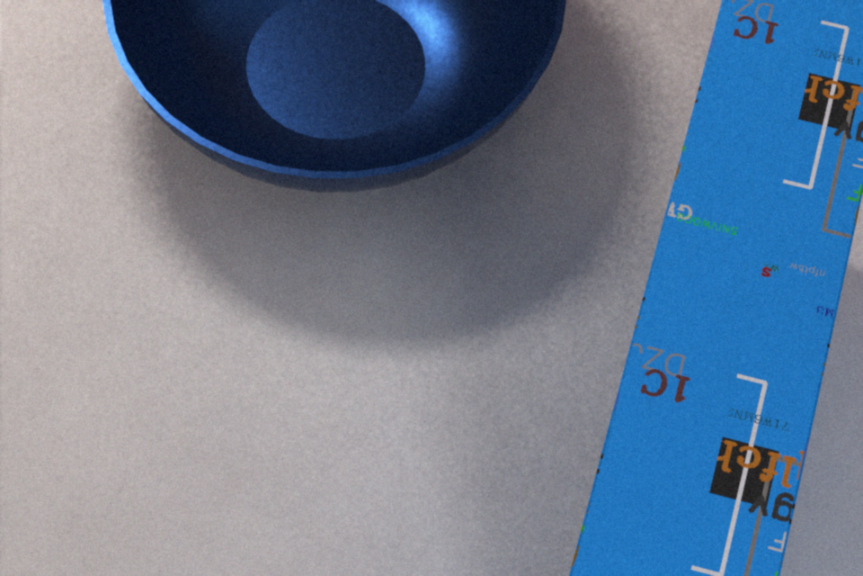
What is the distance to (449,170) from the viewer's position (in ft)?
3.153

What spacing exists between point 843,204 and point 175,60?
1.105ft

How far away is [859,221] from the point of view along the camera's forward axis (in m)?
0.955

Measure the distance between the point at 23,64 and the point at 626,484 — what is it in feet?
1.337

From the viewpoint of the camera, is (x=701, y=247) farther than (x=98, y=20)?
No

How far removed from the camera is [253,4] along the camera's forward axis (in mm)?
994

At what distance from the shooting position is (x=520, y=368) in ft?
3.005

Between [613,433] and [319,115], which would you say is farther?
[319,115]

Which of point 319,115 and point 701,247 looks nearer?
point 701,247

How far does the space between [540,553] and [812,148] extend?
214 millimetres

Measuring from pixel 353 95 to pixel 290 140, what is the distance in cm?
3.5

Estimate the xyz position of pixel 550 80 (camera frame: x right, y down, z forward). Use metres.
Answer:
(0.050, -0.087, 0.985)

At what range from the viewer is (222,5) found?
3.241 ft

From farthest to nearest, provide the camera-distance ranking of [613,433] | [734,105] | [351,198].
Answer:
[351,198] > [734,105] > [613,433]

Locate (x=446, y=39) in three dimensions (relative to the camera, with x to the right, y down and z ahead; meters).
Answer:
(0.006, -0.105, 0.987)

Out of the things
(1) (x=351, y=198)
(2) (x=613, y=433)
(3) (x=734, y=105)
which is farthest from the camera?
(1) (x=351, y=198)

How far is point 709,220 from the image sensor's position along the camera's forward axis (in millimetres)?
724

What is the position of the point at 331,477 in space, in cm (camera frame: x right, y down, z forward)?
(-3.8, 7.2, 89.0)

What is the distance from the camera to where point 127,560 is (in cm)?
87.0

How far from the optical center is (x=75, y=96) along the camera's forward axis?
3.195 ft

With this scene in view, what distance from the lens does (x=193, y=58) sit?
970 millimetres

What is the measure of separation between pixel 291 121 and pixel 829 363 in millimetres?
239

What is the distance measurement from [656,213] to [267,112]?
0.542 ft
